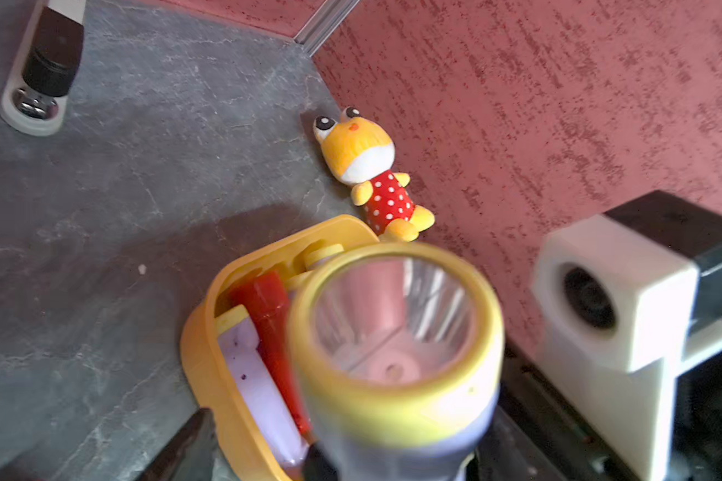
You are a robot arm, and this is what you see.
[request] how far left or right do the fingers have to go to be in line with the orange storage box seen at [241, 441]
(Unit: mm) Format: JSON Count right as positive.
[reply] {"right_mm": -66}
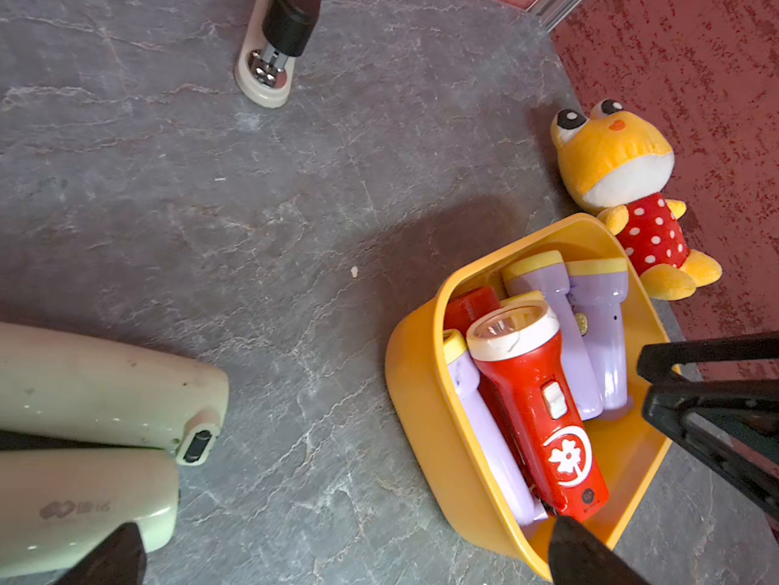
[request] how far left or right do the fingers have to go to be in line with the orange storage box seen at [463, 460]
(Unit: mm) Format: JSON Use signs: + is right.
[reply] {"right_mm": 58}
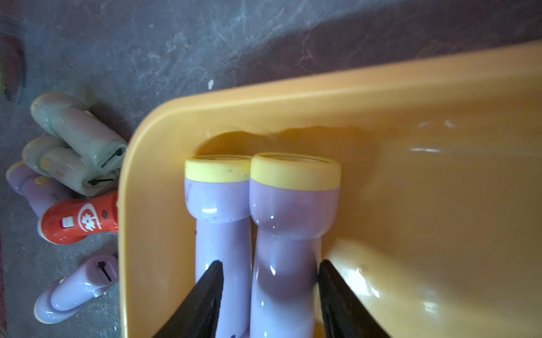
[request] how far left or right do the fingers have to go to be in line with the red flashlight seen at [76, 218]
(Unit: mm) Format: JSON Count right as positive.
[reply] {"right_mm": -196}
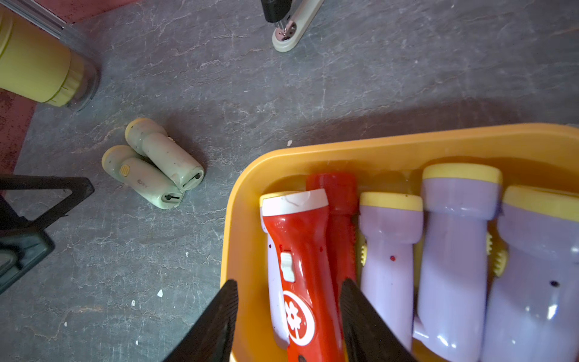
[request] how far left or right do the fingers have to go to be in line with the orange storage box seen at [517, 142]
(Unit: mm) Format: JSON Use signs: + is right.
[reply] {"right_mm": 137}
